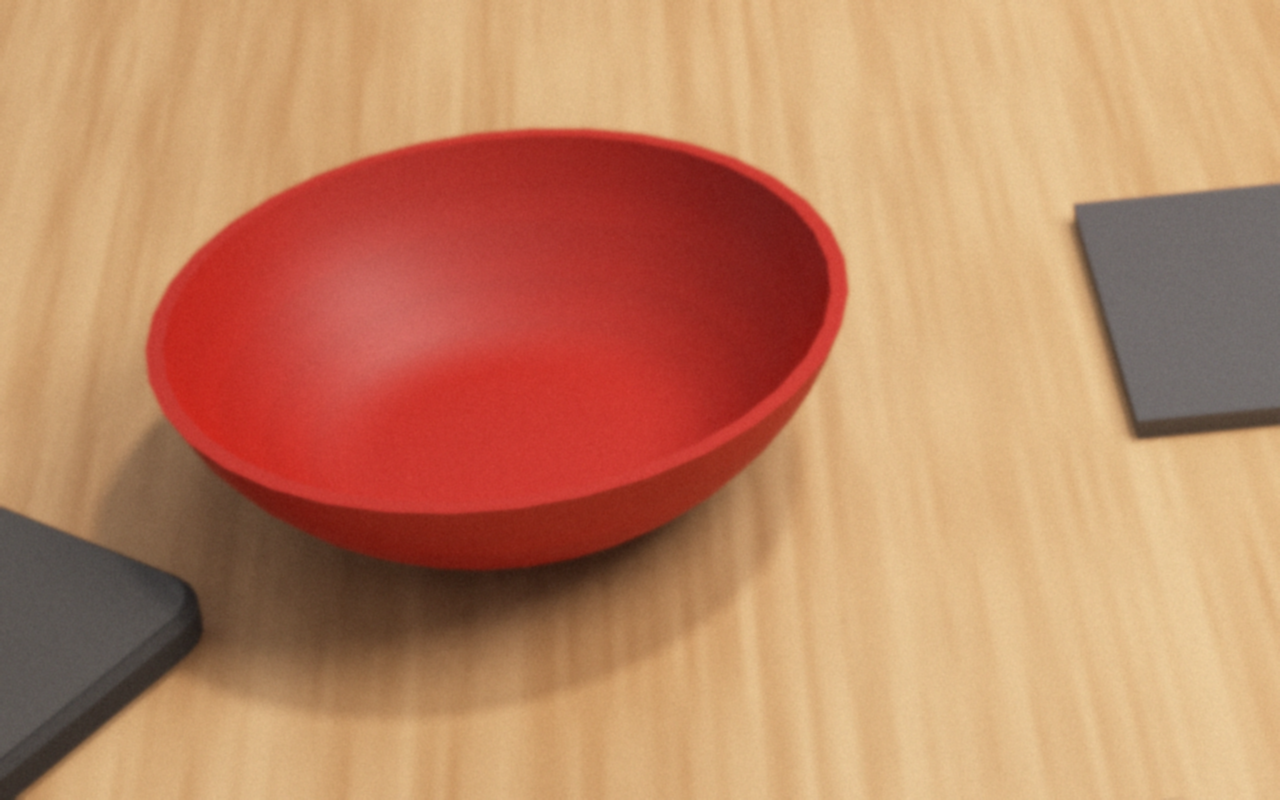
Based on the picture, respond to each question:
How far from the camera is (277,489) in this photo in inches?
20.02

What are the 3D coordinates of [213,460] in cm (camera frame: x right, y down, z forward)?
(-6.7, 1.0, 51.7)

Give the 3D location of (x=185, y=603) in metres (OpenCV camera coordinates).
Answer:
(-0.073, 0.033, 0.527)

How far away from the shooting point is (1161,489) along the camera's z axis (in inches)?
21.35

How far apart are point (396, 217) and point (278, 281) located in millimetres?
26

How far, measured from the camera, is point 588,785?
1.620ft

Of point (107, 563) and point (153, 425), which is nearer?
point (107, 563)

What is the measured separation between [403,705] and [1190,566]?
0.419 feet

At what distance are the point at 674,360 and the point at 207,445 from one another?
0.312ft

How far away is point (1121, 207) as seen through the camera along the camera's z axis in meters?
0.609

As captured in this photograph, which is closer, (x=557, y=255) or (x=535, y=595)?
(x=535, y=595)

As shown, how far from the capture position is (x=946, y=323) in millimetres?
589

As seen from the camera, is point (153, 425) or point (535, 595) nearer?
point (535, 595)

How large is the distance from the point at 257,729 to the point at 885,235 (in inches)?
6.69

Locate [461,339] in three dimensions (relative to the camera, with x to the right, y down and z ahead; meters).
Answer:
(-0.032, -0.011, 0.589)

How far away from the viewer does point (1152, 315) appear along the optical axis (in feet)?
1.896

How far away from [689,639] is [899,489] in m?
0.051

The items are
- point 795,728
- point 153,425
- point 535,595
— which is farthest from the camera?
point 153,425

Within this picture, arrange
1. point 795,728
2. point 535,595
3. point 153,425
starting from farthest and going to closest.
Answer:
point 153,425 → point 535,595 → point 795,728

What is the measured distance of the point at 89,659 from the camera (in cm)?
51.7

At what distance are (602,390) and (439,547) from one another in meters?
0.074

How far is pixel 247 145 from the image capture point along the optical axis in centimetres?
66.8

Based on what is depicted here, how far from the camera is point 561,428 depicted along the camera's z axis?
56.6 centimetres
